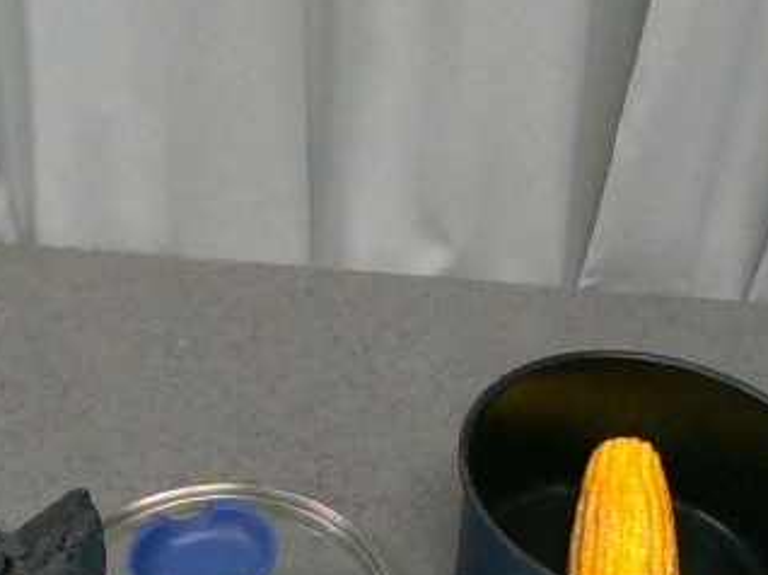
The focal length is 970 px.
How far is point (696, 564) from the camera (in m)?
0.476
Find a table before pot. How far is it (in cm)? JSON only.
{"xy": [129, 378], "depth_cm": 58.6}
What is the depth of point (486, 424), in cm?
44.6
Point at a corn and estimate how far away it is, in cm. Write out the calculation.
Location: (621, 559)
Endpoints: (573, 525), (672, 525)
Apparent span = 672 - 573 = 99 px
Actual span: about 4.3 cm
Distance = focal length * actual span / apparent span = 970 * 4.3 / 99 = 42.1 cm
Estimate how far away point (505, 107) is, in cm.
62.6
